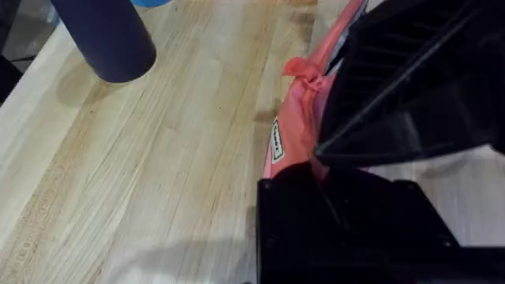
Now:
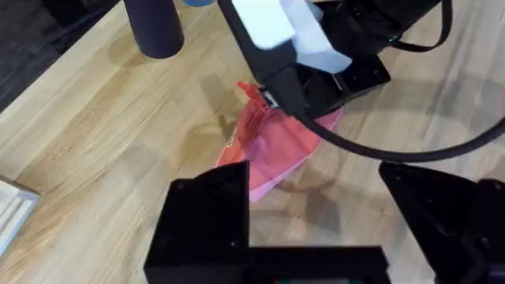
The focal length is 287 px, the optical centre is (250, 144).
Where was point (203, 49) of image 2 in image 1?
[185, 50]
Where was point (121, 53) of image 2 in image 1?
[76, 89]
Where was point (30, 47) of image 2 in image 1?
out of view
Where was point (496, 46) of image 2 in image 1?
out of view
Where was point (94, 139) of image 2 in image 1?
[69, 220]
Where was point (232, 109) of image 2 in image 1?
[252, 112]
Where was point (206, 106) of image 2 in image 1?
[216, 120]
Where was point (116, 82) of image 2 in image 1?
[80, 129]
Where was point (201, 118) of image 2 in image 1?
[216, 138]
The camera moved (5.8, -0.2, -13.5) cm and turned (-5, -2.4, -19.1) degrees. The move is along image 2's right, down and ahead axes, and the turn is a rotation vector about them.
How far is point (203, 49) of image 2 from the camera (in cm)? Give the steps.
Match in image 1: (185, 50)
Lens distortion: small
Corrected for the turn = (185, 50) rotated by (5, 2.4, 19.1) degrees = (235, 8)
Shift in y = 8 - 49 = -41 px
Pixels from centre = 8 - 144 = -136 px
Depth = (focal length * move down - pixels from centre * move ahead) / shift = (287 * (-0.2) - (-136) * (-13.5)) / (-41) = (-57.4 - 1836) / (-41) = -1893.4 / (-41) = 46.2 cm
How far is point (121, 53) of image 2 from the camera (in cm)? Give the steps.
Match in image 1: (76, 89)
Lens distortion: small
Corrected for the turn = (76, 89) rotated by (5, 2.4, 19.1) degrees = (119, 12)
Shift in y = 12 - 53 = -41 px
Pixels from centre = 12 - 144 = -132 px
Depth = (focal length * move down - pixels from centre * move ahead) / shift = (287 * (-0.2) - (-132) * (-13.5)) / (-41) = (-57.4 - 1782) / (-41) = -1839.4 / (-41) = 44.9 cm
